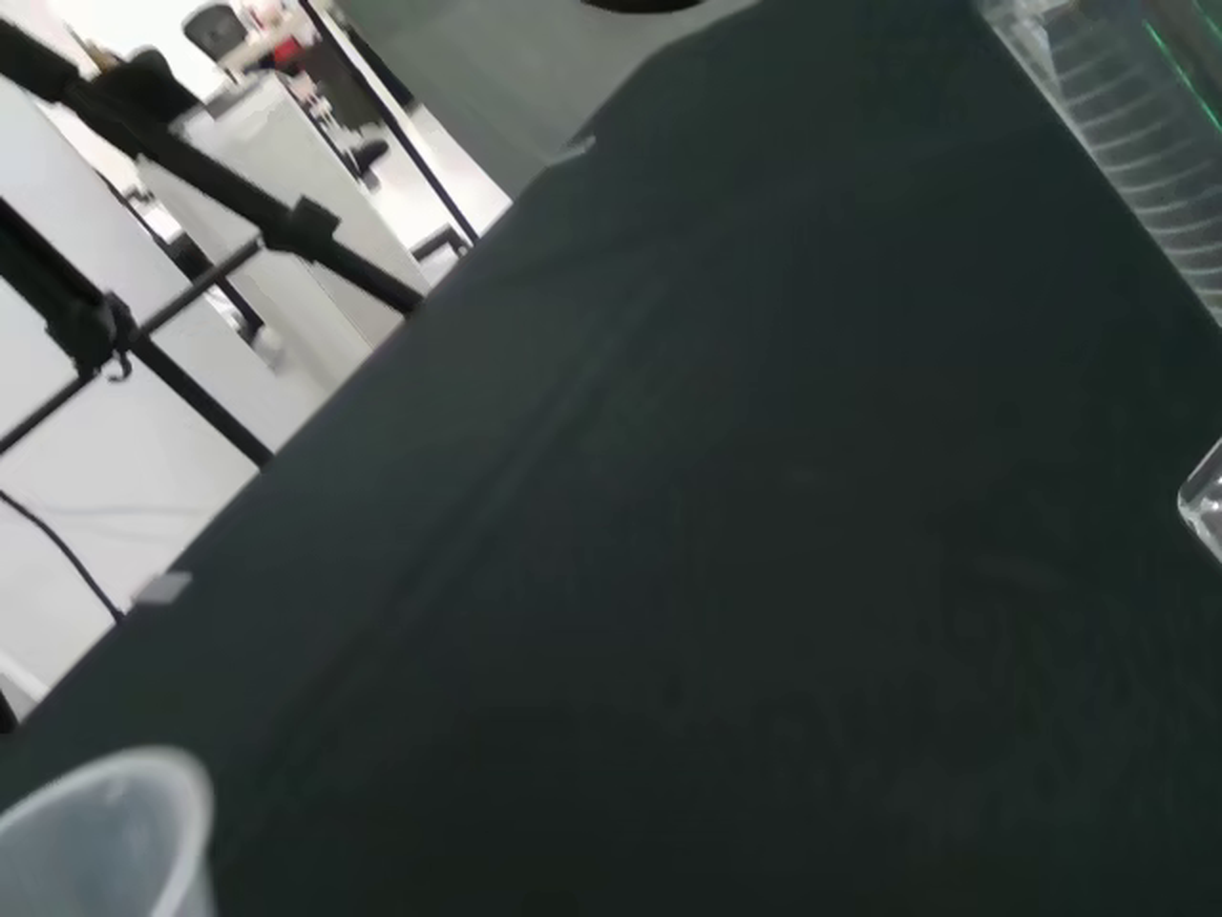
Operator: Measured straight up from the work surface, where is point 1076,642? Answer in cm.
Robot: 0.0 centimeters
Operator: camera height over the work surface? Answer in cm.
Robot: 20.2 centimeters
